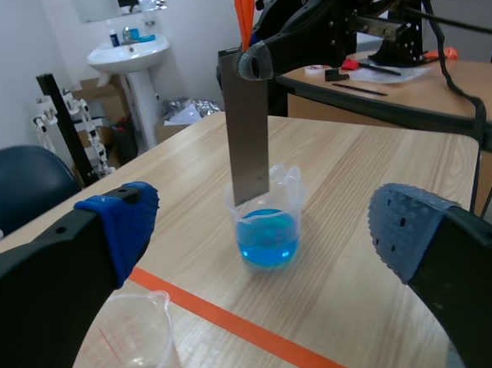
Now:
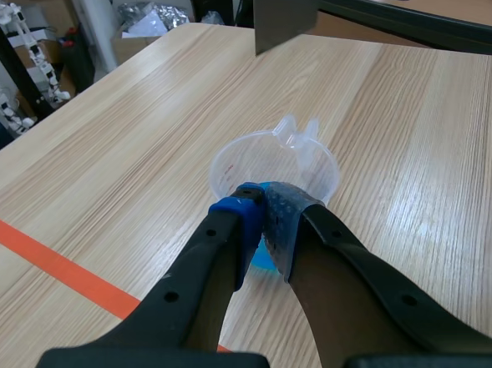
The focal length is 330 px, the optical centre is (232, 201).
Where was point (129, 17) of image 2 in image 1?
[171, 109]
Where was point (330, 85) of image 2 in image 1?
[321, 153]
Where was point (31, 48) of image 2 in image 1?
[90, 132]
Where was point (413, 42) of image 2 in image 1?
[392, 125]
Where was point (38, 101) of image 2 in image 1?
[89, 174]
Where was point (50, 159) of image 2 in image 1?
hidden
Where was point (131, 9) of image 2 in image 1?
[173, 103]
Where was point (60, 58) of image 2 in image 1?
[111, 141]
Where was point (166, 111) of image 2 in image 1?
[198, 170]
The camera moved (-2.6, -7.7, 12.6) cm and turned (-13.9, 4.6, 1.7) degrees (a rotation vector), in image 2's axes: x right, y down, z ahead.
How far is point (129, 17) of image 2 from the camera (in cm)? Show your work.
Match in image 1: (171, 109)
Lens distortion: small
Without the rotation = (171, 109) rotated by (13.9, -4.6, -1.7) degrees = (130, 14)
Parallax in y = 14 − 17 = -3 px, too small to triangulate
Estimated depth ≈ 213.5 cm
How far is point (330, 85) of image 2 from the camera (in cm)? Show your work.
Match in image 1: (321, 153)
Lens distortion: small
Without the rotation = (321, 153) rotated by (13.9, -4.6, -1.7) degrees = (295, 66)
Parallax in x = 295 − 330 = -35 px
Pixels from centre = 295 − 232 = 63 px
Depth = (focal length × move right − pixels from centre × move ahead) / parallax = (330 × (-2.6) − 63 × 12.6) / (-35) = (-858 − 793.8) / (-35) = -1651.8 / (-35) = 47.2 cm
